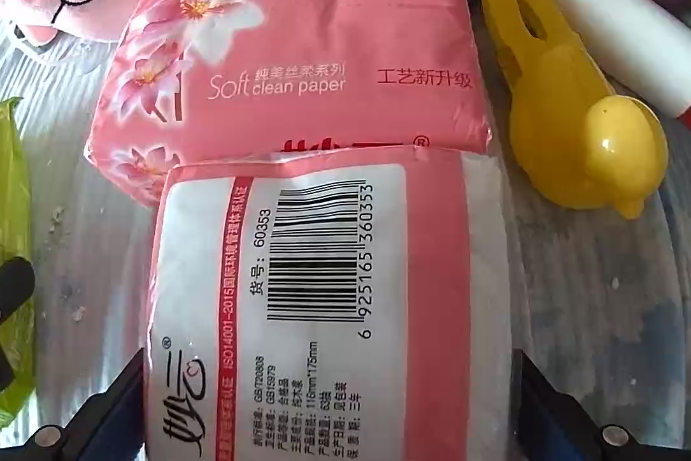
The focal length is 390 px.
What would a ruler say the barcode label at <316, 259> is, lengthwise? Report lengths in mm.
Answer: 31 millimetres
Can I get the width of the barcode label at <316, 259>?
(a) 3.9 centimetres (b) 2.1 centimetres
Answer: b
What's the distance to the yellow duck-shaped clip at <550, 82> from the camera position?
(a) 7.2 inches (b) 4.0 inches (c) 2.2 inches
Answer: b
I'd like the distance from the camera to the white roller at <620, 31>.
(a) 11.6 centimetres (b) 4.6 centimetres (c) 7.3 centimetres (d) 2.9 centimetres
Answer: a
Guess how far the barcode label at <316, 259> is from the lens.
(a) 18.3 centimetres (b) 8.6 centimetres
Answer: b
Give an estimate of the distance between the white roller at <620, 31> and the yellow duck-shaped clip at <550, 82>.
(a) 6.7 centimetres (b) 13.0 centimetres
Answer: a
